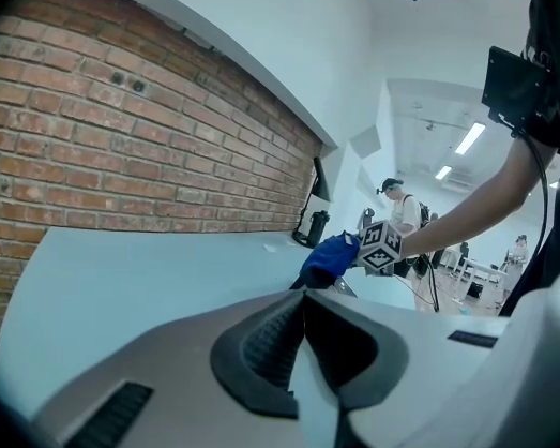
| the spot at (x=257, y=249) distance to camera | 686 mm |
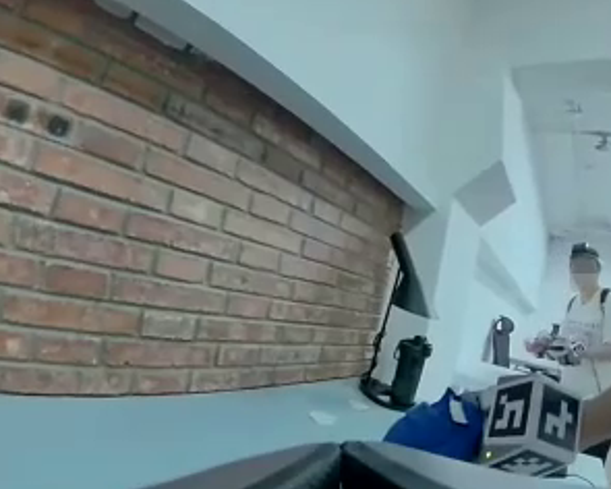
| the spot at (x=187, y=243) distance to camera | 612 mm |
